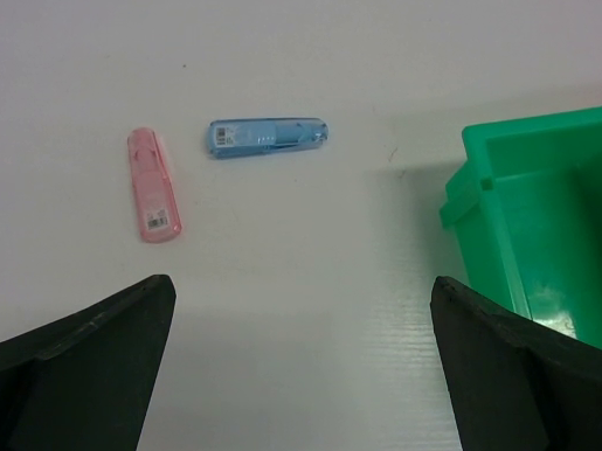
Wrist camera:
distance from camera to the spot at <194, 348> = 29.8 centimeters.
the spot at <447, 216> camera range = 29.8 centimeters.
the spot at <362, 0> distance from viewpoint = 36.1 centimeters.
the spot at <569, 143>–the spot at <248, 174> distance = 20.8 centimeters.
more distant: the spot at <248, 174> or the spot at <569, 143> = The spot at <248, 174>.
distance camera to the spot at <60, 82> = 35.3 centimeters.
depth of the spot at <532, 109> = 33.2 centimeters.
